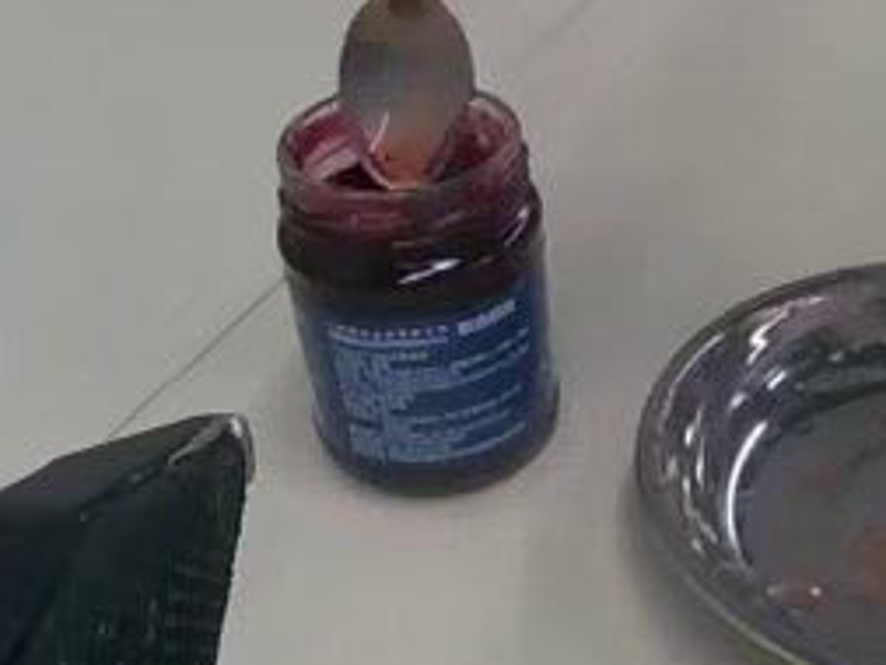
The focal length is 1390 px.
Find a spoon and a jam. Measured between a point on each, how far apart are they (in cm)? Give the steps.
Spoon: pixel (407, 54), depth: about 27.0 cm
Jam: pixel (421, 316), depth: about 28.1 cm
Difference across the image: about 5.1 cm
Depth difference = 28.1 - 27.0 = 1.1 cm
Distance = sqrt(difference across the image^2 + depth difference^2) = sqrt(5.1^2 + 1.1^2) = 5.2 cm
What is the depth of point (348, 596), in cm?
29.0
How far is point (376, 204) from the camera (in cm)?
26.9
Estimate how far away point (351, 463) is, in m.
0.310
